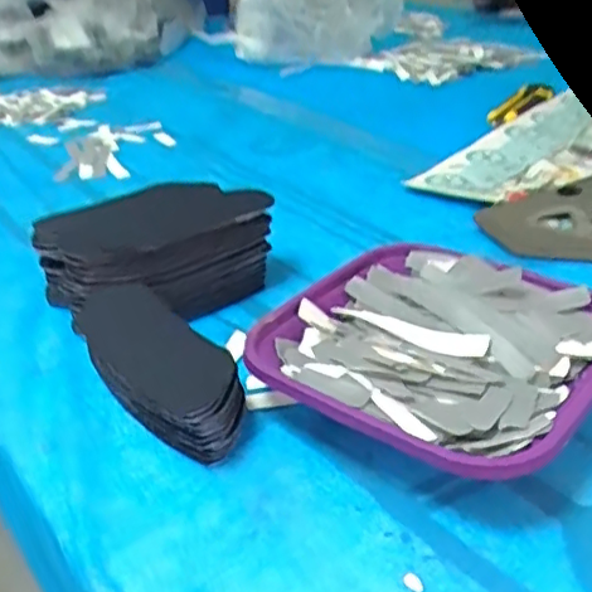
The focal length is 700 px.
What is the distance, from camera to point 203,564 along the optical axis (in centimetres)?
32.0

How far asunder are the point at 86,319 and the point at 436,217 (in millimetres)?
342

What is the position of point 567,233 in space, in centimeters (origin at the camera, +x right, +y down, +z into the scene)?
(23.3, -5.4, 60.2)

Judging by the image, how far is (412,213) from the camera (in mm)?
672

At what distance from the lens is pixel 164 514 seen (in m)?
0.347

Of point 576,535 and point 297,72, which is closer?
point 576,535

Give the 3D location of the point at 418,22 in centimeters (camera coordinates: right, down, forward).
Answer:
(27.1, -60.4, 155.1)

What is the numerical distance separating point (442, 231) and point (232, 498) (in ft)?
1.182

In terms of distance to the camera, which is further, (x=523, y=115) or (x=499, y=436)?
(x=523, y=115)

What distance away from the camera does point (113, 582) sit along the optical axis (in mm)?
318

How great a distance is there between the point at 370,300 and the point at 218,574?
21.9cm

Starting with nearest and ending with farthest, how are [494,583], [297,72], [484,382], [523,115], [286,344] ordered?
1. [494,583]
2. [484,382]
3. [286,344]
4. [523,115]
5. [297,72]

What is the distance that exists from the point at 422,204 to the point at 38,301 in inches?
14.28

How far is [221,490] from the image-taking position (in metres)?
0.365

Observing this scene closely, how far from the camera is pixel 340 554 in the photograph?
323 millimetres

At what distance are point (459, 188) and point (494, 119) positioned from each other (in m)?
0.221

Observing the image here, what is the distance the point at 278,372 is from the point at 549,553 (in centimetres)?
16.8

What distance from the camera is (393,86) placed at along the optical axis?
115.4 centimetres

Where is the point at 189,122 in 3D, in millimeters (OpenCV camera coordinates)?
(-144, -234, 952)

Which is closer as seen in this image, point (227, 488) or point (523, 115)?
point (227, 488)

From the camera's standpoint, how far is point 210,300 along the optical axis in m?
0.519

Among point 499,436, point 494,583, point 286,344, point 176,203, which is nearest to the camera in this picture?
point 494,583

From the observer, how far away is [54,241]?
506 mm
